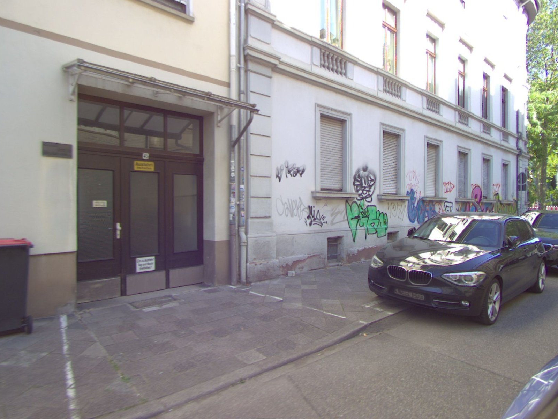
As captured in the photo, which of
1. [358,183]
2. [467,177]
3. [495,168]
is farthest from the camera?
[495,168]

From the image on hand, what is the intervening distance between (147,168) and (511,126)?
19244 mm

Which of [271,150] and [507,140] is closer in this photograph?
[271,150]

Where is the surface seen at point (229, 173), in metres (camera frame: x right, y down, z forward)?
(-0.95, -0.66, 6.51)

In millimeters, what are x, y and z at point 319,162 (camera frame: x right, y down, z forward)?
(956, -1076, 8224)

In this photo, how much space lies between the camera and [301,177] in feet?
25.8

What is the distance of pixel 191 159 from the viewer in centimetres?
639

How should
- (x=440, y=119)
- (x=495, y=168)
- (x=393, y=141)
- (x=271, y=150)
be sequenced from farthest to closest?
1. (x=495, y=168)
2. (x=440, y=119)
3. (x=393, y=141)
4. (x=271, y=150)

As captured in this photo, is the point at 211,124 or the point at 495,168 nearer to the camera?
the point at 211,124

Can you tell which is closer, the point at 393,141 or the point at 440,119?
the point at 393,141

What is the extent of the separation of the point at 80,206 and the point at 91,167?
59cm

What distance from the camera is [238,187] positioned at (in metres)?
6.67

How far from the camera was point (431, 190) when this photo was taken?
41.2 feet

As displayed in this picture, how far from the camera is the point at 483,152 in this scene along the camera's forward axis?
15.5 m

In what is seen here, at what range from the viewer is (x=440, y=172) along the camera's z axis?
12767 millimetres

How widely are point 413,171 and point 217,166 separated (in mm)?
7334

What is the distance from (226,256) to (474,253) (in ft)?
13.1

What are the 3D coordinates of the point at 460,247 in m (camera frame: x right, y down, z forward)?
(2.65, 0.54, 5.18)

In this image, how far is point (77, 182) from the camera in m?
5.14

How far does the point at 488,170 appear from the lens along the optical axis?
16.4 m

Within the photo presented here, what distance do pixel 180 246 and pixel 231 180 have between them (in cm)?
208

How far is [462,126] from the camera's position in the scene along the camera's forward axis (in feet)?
44.9

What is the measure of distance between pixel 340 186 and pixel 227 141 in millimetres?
3690
